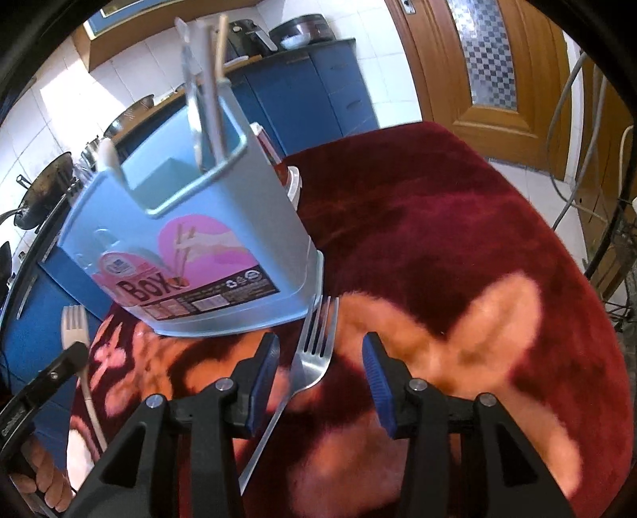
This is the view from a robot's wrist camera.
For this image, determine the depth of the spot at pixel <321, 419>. 10.7 centimetres.
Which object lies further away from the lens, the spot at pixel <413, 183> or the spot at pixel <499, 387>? The spot at pixel <413, 183>.
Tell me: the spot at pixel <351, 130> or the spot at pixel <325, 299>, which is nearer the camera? The spot at pixel <325, 299>.
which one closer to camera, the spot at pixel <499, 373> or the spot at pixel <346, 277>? The spot at pixel <499, 373>.
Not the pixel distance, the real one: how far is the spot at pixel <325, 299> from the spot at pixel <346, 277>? 2.2 centimetres.
